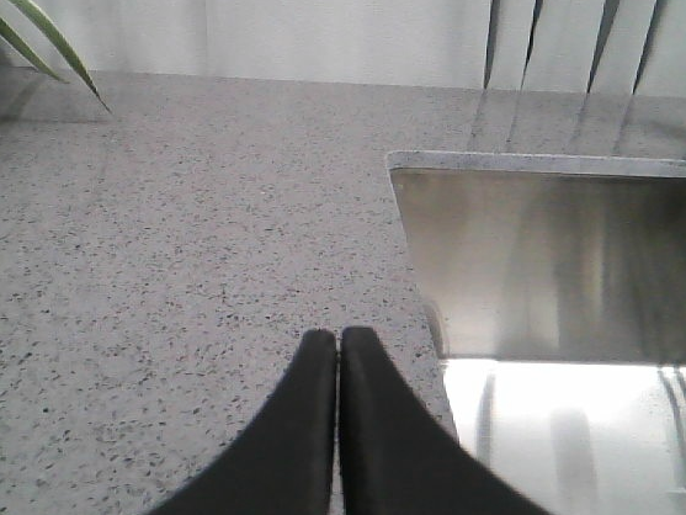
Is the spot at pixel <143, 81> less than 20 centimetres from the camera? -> no
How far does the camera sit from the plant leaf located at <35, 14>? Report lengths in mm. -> about 402 millimetres
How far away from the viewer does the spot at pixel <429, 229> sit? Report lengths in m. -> about 0.500 metres
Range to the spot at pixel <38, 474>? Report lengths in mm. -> about 210 millimetres
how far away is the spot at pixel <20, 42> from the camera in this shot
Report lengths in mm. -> about 575 millimetres
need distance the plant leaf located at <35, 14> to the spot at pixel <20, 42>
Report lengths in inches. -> about 8.1 inches
